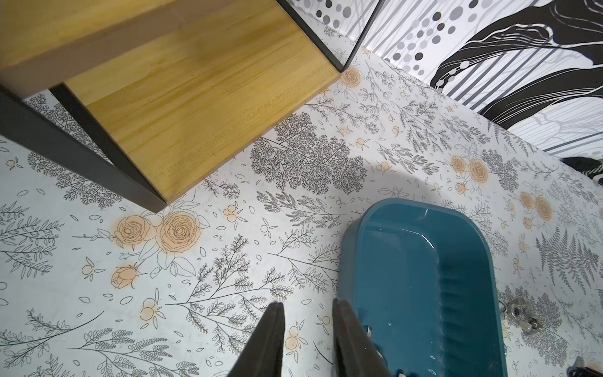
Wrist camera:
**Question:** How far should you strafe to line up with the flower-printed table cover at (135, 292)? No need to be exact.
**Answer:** Roughly 15 cm to the left.

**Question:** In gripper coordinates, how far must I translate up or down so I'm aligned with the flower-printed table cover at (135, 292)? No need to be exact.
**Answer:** You'd move 8 cm down.

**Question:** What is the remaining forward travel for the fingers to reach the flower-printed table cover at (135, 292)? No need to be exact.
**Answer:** Roughly 7 cm.

